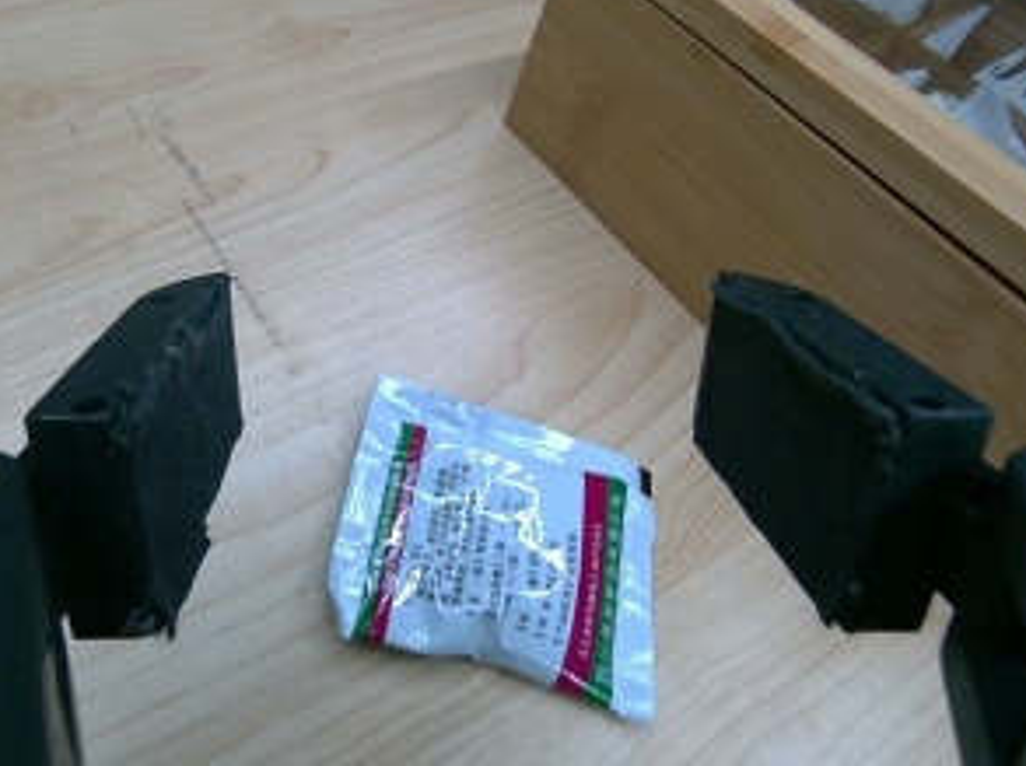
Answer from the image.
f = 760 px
1. Judging by the image, how wide do you think the packet @ [488, 568] is? Tell me briefly.
The packet @ [488, 568]: about 0.079 meters.
2. Camera distance of the packet @ [488, 568]? Tell me briefly.
Looks like 0.177 meters.
